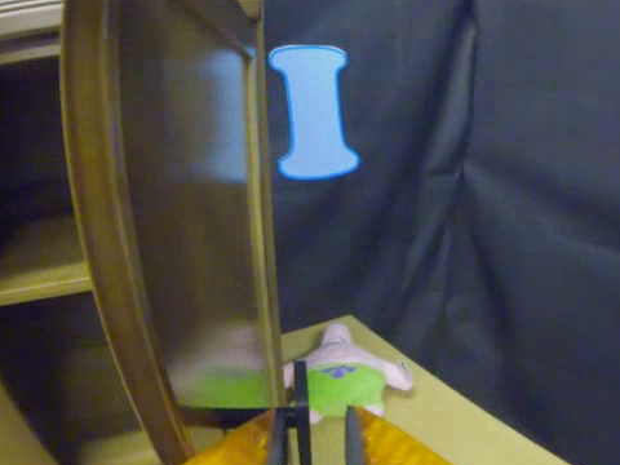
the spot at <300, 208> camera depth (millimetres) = 737
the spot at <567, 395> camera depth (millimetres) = 616
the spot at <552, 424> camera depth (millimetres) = 638
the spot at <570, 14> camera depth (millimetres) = 542
